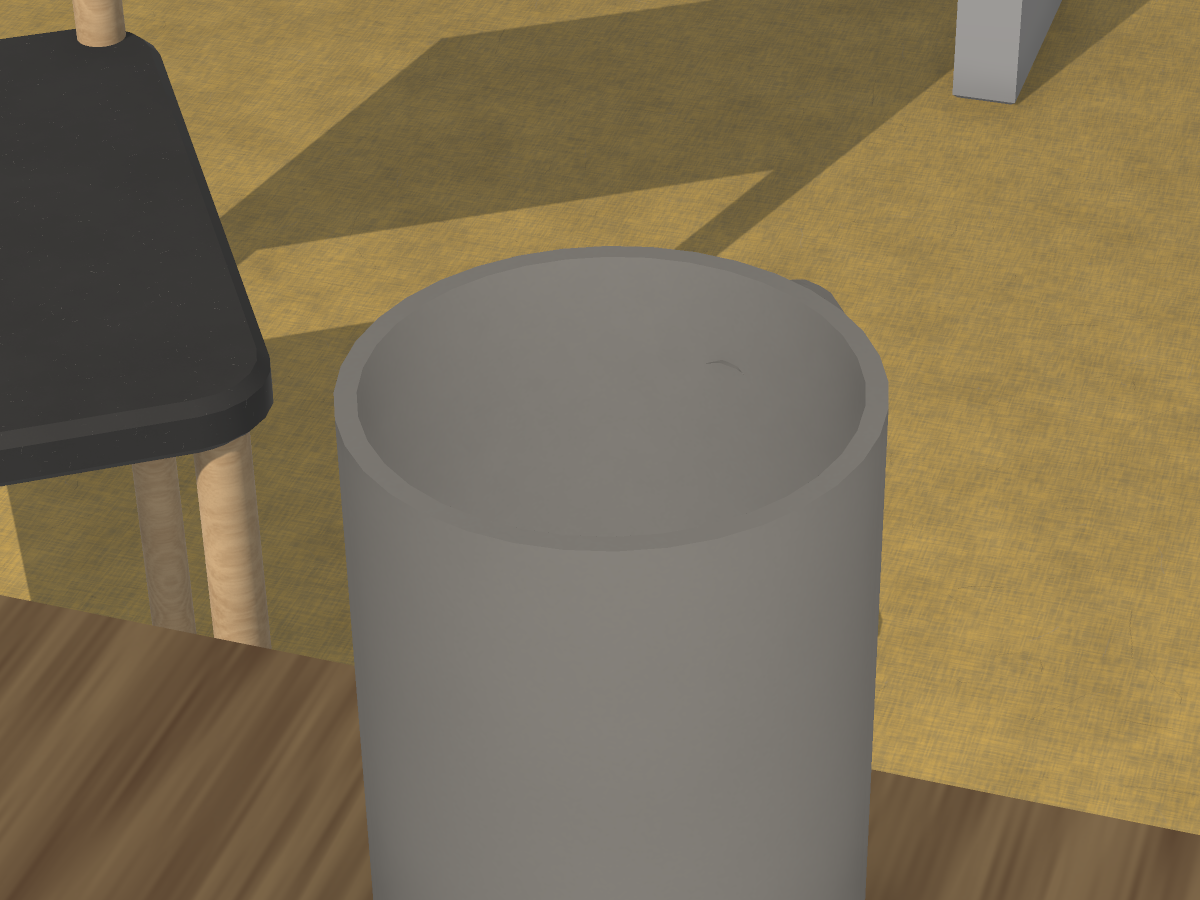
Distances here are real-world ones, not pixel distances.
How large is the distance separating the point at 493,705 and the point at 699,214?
81.95 inches

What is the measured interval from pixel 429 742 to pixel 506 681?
0.065ft

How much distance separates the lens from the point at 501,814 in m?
0.383

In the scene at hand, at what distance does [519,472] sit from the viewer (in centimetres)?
42.9

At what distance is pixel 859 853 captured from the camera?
41.4 centimetres

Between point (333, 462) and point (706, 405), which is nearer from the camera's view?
point (706, 405)

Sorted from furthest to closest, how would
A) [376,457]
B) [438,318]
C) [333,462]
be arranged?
[333,462]
[438,318]
[376,457]

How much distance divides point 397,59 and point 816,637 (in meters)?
2.344

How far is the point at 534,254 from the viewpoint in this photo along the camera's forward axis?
0.413 m

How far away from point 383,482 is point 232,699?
131 mm

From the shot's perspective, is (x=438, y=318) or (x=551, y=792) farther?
(x=438, y=318)

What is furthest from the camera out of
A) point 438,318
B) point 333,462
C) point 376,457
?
point 333,462

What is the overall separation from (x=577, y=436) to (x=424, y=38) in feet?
7.618

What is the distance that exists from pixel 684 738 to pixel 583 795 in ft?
0.051

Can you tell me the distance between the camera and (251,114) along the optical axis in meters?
2.597

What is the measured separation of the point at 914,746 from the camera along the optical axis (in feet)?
6.162

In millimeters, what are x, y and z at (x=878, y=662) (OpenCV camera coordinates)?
(184, 140, 1949)

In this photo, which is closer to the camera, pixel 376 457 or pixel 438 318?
pixel 376 457

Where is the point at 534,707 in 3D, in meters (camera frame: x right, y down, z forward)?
(-0.008, 0.032, 0.371)

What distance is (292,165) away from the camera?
252.0cm

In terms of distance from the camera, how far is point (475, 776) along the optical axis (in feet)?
1.252

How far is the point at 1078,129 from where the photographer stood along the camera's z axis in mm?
2551

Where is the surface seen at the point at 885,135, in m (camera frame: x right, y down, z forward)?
(0.246, -0.271, 2.547)
